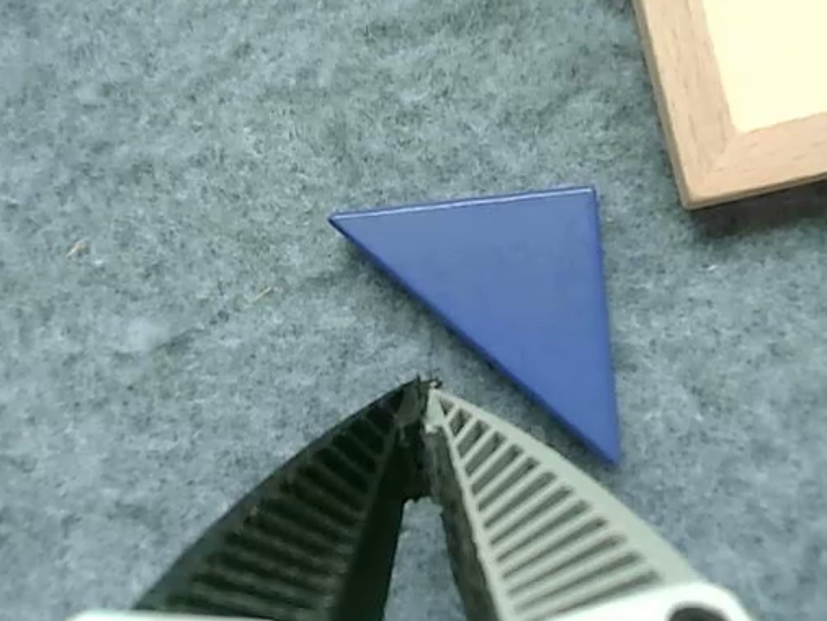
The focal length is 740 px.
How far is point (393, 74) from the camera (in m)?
0.138
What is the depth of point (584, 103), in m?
0.132
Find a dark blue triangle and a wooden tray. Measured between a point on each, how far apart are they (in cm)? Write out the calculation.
Dark blue triangle: at (507, 268), depth ≈ 12.3 cm
Wooden tray: at (816, 31), depth ≈ 12.3 cm
Difference across the image ≈ 6.4 cm
Depth difference = 12.3 - 12.3 = 0.0 cm
Total distance = sqrt(difference across the image^2 + depth difference^2) = sqrt(6.4^2 + 0.0^2) = 6.4 cm
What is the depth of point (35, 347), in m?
0.147
